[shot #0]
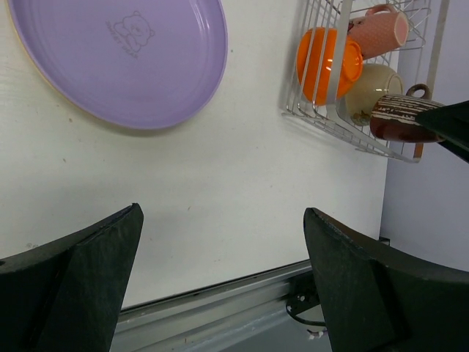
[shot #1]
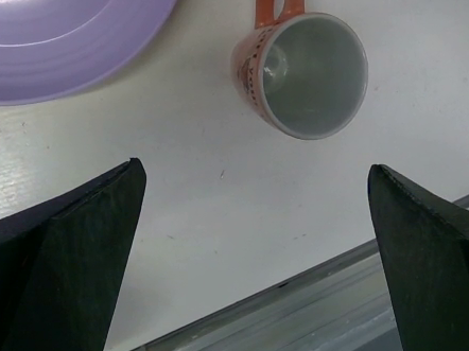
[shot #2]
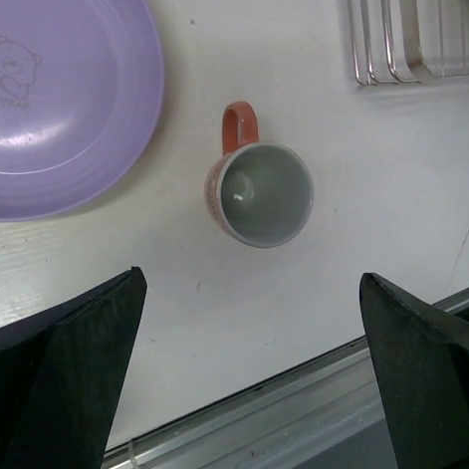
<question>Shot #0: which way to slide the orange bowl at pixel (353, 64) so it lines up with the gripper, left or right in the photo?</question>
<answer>Left</answer>
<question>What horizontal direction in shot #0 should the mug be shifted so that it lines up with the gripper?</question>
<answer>Left</answer>
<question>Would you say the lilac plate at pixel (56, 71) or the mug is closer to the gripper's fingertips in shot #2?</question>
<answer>The mug</answer>
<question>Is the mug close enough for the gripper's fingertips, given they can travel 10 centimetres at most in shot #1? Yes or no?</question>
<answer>No</answer>
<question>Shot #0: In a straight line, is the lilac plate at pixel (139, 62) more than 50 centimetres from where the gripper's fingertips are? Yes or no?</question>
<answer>No</answer>
